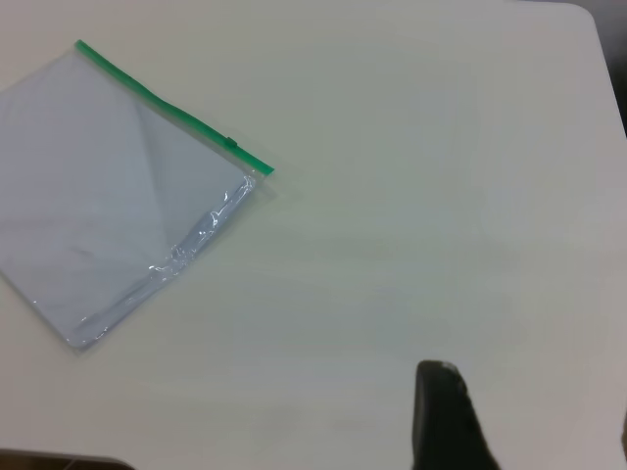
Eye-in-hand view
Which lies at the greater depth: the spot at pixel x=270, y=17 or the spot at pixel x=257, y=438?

The spot at pixel x=270, y=17

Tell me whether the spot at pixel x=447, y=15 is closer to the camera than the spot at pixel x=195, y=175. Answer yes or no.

No

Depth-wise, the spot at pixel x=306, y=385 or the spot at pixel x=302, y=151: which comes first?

The spot at pixel x=306, y=385

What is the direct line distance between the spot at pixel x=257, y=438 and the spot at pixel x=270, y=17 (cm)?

47.8 cm

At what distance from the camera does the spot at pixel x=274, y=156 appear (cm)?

59.8 cm

